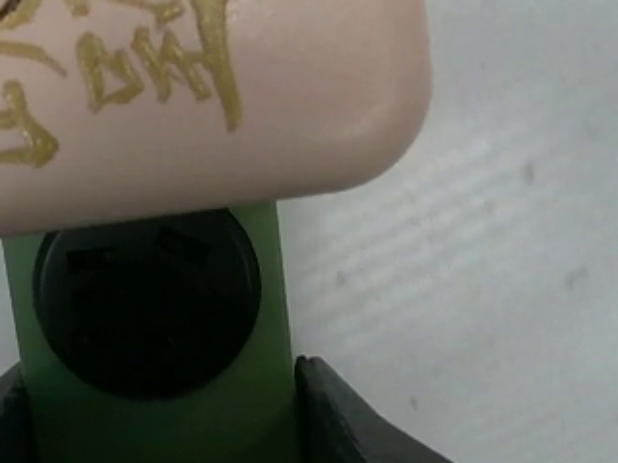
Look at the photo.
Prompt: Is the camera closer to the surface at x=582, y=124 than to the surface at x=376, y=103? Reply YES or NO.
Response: NO

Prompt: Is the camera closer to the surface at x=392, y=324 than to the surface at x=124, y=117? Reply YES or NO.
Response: NO

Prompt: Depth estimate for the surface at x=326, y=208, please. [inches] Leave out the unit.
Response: 6.2

